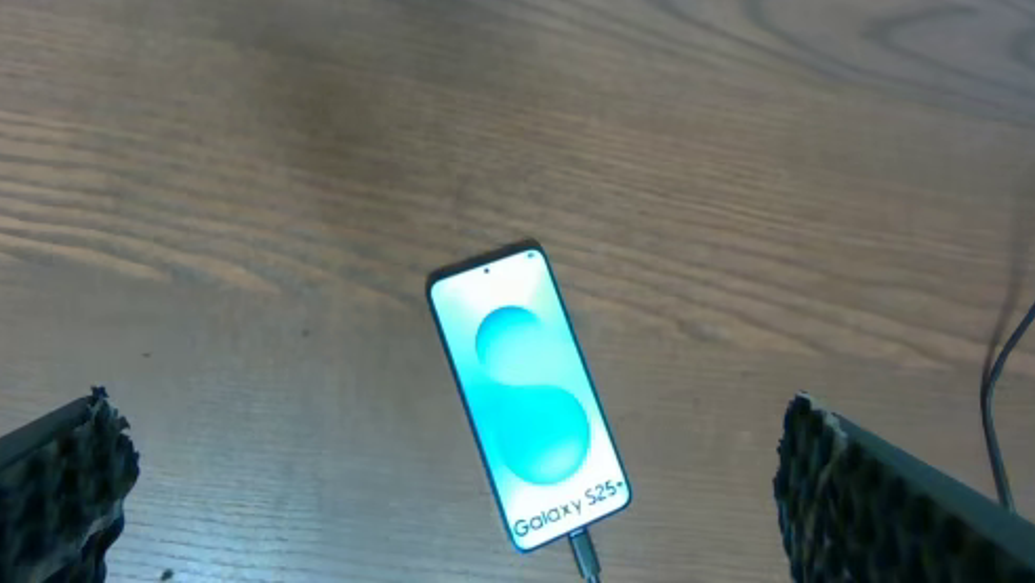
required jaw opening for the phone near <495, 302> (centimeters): 7.5
